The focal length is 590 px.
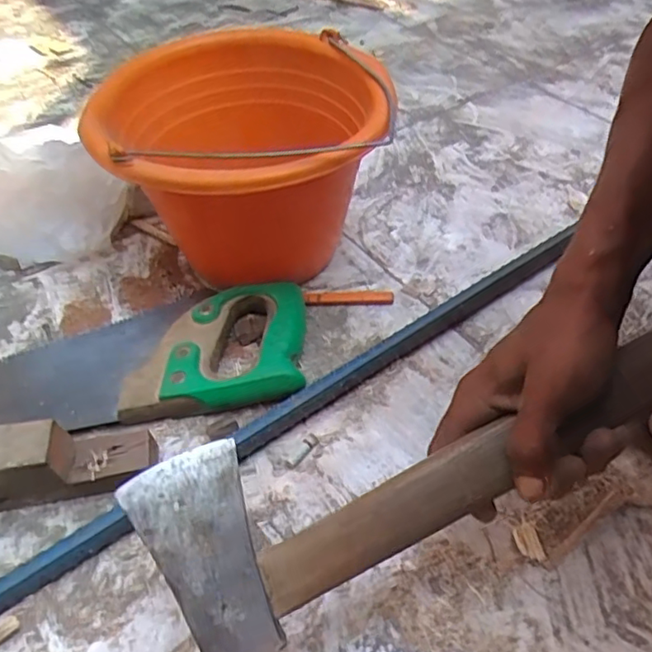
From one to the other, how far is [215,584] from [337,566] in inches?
2.41

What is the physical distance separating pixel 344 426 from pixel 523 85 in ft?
1.888

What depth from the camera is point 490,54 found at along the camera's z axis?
857mm

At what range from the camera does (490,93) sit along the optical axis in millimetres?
782

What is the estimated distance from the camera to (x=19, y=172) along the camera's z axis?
519mm

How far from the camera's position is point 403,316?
1.741ft

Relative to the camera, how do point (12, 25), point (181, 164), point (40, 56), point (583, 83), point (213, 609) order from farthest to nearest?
point (12, 25)
point (40, 56)
point (583, 83)
point (181, 164)
point (213, 609)

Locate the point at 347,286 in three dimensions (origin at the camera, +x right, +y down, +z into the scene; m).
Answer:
(0.020, -0.037, 0.556)

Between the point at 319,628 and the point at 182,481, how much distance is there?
13.0cm

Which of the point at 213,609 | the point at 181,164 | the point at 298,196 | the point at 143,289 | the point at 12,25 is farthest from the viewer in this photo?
the point at 12,25

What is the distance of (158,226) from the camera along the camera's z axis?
0.624 metres

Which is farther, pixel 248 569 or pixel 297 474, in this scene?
pixel 297 474

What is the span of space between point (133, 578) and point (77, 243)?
339mm

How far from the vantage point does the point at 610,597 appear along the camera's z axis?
0.364 m

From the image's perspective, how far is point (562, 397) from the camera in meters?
0.305

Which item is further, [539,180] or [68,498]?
[539,180]

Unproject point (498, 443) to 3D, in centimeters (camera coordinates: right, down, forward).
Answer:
(9.4, 6.4, 32.4)

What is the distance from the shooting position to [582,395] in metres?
0.309

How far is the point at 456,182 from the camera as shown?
0.657 metres

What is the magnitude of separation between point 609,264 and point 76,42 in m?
0.963

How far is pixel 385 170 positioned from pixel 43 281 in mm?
379

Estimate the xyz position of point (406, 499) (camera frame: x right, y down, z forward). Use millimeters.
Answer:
(42, 92, 313)

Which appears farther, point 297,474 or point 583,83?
point 583,83
